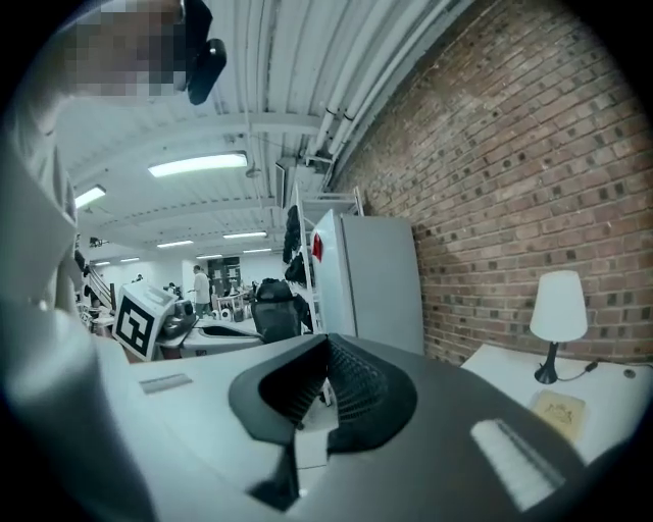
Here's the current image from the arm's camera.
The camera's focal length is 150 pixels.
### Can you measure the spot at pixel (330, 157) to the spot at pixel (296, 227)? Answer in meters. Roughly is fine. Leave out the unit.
1.0

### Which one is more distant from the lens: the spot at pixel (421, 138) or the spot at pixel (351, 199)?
spot at pixel (351, 199)

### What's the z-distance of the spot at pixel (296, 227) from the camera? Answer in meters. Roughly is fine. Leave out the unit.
1.3

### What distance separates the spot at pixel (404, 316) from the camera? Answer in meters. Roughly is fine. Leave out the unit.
0.8

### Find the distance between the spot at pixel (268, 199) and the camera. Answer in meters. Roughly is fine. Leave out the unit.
3.0

